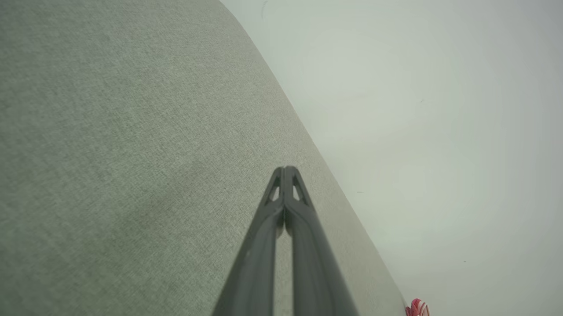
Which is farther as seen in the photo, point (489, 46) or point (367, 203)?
point (367, 203)

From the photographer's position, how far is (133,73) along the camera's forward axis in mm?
185

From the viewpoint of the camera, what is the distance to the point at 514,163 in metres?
0.543

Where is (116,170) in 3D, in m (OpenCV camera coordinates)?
(-0.114, 0.003, 0.144)

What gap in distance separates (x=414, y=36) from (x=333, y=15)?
0.199 metres

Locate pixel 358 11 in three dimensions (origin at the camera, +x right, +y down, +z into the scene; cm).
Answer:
(18.4, -37.2, 49.6)

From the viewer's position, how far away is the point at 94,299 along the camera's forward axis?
0.363 ft

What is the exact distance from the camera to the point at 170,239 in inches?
6.07

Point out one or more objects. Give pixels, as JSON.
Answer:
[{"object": "garment", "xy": [415, 309]}]

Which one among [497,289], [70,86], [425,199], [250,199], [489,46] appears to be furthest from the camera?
[497,289]

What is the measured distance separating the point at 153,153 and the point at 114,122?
3.5 centimetres

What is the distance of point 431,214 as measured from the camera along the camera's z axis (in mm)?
664

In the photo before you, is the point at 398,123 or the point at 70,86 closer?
the point at 70,86

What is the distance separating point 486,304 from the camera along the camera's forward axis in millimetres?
753

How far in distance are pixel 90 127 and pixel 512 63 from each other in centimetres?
76.9

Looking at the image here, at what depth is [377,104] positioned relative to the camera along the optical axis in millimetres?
571

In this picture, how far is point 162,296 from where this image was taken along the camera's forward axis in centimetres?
13.7

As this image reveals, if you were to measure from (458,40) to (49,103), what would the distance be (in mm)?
707
